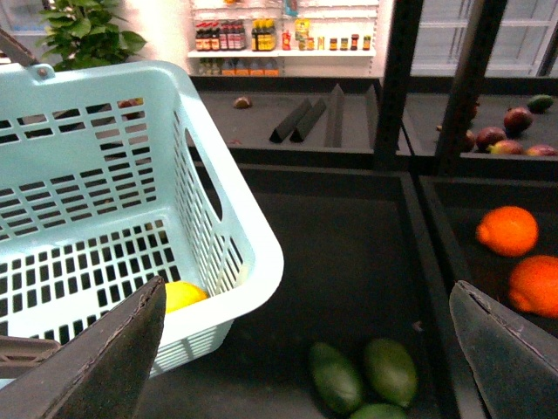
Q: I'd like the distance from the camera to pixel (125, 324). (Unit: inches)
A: 3.0 in, roughly.
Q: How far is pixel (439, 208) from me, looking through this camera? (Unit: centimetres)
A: About 69.3 cm.
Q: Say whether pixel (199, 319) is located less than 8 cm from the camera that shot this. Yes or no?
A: no
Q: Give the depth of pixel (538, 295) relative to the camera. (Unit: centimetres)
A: Around 51.2 cm.
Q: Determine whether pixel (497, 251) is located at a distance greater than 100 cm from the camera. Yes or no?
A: no
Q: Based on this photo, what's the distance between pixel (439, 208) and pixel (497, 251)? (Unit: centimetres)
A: I get 12.9 cm.
